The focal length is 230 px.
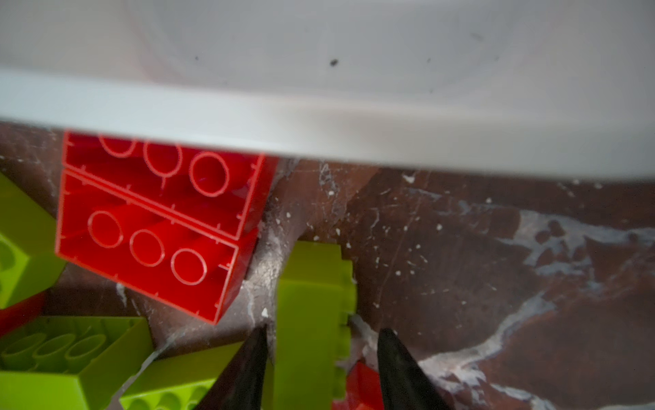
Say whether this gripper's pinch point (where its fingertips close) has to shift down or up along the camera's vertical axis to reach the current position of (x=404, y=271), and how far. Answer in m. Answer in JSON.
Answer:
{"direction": "up", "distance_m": 0.025}

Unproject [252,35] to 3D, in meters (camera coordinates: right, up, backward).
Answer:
(-0.023, 0.055, -0.079)

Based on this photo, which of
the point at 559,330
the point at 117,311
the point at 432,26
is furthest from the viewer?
the point at 117,311

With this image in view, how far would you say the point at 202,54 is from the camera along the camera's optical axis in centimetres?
8.1

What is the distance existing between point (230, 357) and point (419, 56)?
0.435 ft

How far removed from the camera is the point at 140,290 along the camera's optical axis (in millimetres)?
83

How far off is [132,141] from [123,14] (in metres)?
0.037

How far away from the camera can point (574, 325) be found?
0.310ft

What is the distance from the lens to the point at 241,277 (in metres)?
0.093

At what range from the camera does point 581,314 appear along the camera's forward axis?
9.3cm

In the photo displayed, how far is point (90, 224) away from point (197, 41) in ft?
0.232

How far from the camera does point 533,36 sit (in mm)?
70

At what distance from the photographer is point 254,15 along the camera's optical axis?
0.255ft

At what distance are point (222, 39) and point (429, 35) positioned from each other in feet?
0.228

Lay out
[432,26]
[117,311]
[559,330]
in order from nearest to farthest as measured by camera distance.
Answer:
[432,26], [559,330], [117,311]

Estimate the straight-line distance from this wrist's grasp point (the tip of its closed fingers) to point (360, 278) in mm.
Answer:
29

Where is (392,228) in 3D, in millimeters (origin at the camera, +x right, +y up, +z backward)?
(30, -8, -94)

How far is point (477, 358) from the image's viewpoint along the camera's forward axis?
0.335ft

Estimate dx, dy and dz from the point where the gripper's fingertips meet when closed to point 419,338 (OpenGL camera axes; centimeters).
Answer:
(4.6, -0.4, -0.8)

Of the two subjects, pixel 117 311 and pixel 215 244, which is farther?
pixel 117 311

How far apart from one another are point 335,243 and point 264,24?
0.079 m

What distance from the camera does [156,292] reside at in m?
0.084

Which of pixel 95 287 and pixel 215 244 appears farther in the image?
pixel 95 287

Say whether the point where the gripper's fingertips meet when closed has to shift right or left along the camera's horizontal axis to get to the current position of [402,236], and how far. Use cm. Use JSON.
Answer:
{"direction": "right", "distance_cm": 3.5}

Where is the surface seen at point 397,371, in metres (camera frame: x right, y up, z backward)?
(0.023, -0.046, -0.069)

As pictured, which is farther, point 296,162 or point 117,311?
point 117,311

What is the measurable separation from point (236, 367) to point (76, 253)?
0.072 m
